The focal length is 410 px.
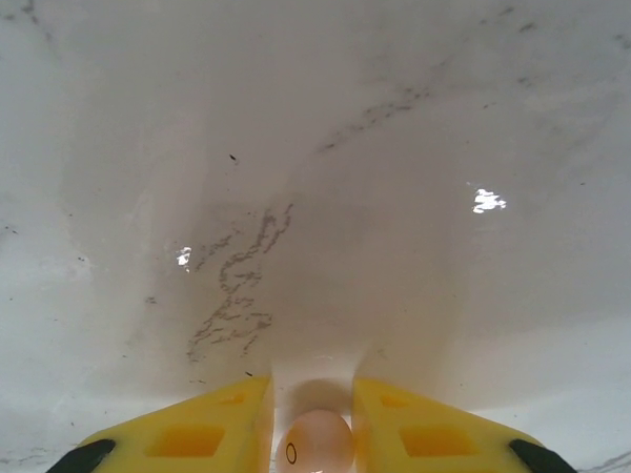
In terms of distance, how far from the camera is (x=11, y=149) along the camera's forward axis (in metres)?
0.066

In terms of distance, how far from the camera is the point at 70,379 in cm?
9.4

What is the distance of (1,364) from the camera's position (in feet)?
0.302

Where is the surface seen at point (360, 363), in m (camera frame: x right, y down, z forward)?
(0.009, 0.027, 0.086)

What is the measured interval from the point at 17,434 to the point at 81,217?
7.4 centimetres

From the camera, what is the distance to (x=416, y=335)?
0.268 feet

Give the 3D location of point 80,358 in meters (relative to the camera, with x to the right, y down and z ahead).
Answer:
(-0.052, 0.027, 0.090)

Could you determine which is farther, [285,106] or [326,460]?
[326,460]

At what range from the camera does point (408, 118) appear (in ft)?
0.198

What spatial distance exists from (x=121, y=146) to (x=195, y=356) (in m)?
0.046

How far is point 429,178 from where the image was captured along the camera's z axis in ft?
0.213

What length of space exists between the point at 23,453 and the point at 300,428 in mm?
81

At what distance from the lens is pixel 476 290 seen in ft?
0.247

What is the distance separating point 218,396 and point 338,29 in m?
0.068

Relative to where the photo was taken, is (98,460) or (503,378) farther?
(503,378)

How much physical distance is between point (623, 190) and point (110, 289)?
3.60 inches

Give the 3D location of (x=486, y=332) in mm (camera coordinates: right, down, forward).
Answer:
(34, 19, 80)

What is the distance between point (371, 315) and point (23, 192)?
66mm

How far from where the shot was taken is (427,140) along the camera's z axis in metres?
0.062

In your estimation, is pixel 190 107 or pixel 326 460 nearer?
pixel 190 107

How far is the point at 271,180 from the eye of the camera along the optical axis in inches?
2.61
